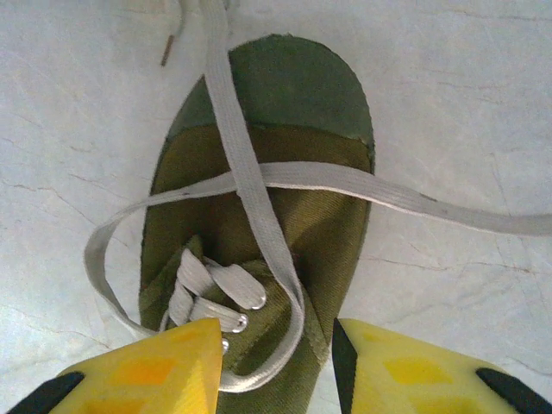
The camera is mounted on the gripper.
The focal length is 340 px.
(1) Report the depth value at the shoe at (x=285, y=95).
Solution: ~5.3 in
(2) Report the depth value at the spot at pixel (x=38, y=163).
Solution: ~8.0 in
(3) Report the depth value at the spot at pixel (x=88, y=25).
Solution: ~7.4 in
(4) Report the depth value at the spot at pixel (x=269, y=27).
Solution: ~6.7 in
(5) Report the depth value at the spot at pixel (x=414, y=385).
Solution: ~2.4 in
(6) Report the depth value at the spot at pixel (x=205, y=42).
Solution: ~6.9 in
